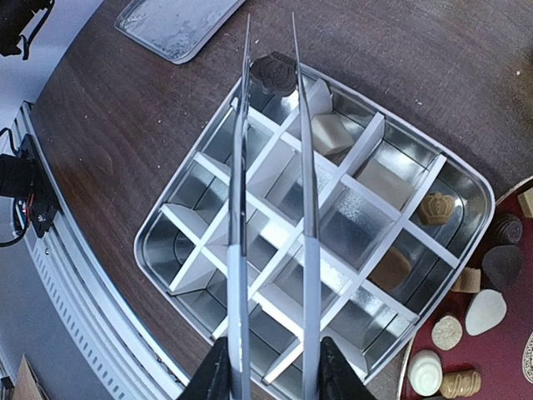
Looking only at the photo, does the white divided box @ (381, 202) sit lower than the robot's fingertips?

No

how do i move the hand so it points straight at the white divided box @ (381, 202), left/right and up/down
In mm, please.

Right 61mm, then up 24mm

